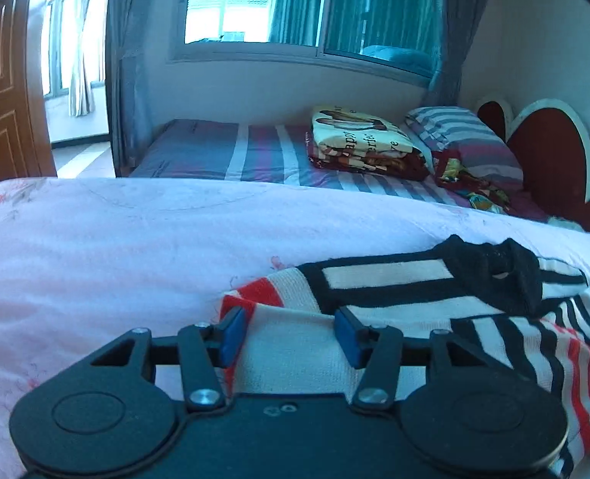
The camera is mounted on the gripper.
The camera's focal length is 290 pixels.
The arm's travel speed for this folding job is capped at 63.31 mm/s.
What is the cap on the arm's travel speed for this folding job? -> The arm's travel speed is capped at 63.31 mm/s.
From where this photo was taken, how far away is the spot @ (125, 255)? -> Approximately 180 millimetres.
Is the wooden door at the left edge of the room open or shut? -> Open
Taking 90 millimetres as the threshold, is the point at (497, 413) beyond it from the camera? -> no
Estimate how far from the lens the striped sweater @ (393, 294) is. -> Looks like 182 millimetres.
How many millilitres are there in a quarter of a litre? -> 250 millilitres
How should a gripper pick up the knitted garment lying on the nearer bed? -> Pinch a fold of the fabric gently and lift slowly so the knit doesn't snag or stretch.
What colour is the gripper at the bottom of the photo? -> The gripper is black.
